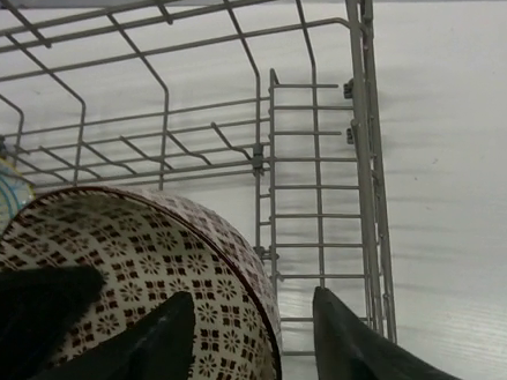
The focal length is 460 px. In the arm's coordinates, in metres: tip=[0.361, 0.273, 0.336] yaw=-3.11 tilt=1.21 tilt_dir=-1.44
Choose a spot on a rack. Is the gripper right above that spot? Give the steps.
Rack: pixel (193, 92)
Spot straight below the gripper: (253, 299)
Gap right in the image ≈ -0.152 m
Gap up in the image ≈ 0.304 m
Image right, in the arm's axes = (cos(yaw), sin(yaw)) = (cos(-3.11), sin(-3.11)) = (-1.000, -0.032)
Image up, in the arm's axes = (-sin(yaw), cos(yaw)) = (0.032, -1.000)
Move = gap right × image right + gap up × image up = -0.152 × (-1.000, -0.032) + 0.304 × (0.032, -1.000) = (0.162, -0.299) m
New position = tip + move = (0.361, 0.273) + (0.162, -0.299) = (0.523, -0.026) m
Length of the move = √(0.162² + (-0.299)²) = 0.340 m
Lined up (within 0.02 m)? 0.340 ≥ 0.02, so no
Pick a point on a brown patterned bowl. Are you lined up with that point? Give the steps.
Brown patterned bowl: pixel (157, 245)
Spot straight below the gripper: (253, 299)
Gap right in the image ≈ -0.049 m
Gap up in the image ≈ 0.031 m
Image right, in the arm's axes = (cos(yaw), sin(yaw)) = (cos(-3.11), sin(-3.11)) = (-1.000, -0.032)
Image up, in the arm's axes = (-sin(yaw), cos(yaw)) = (0.032, -1.000)
Move = gap right × image right + gap up × image up = -0.049 × (-1.000, -0.032) + 0.031 × (0.032, -1.000) = (0.050, -0.029) m
New position = tip + move = (0.361, 0.273) + (0.050, -0.029) = (0.411, 0.244) m
Length of the move = √(0.050² + (-0.029)²) = 0.058 m
Lined up (within 0.02 m)? 0.058 ≥ 0.02, so no
